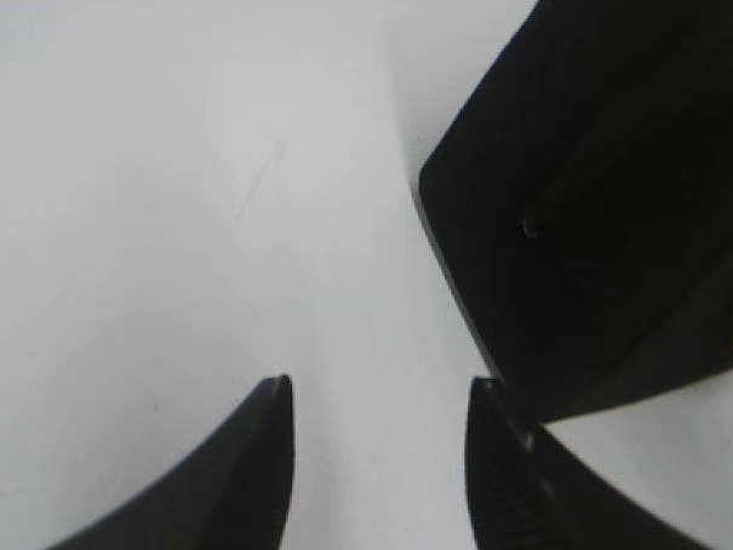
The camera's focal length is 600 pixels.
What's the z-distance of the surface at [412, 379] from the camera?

29.0cm.

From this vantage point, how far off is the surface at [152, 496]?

7.7cm.

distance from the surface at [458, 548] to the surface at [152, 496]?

21.2cm.

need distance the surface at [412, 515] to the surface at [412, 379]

6.0cm.

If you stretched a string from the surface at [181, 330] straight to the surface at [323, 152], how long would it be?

14.1cm.

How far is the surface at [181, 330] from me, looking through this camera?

28.6cm.

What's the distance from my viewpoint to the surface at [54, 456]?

25.4cm.

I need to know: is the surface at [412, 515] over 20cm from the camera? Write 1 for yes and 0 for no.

1

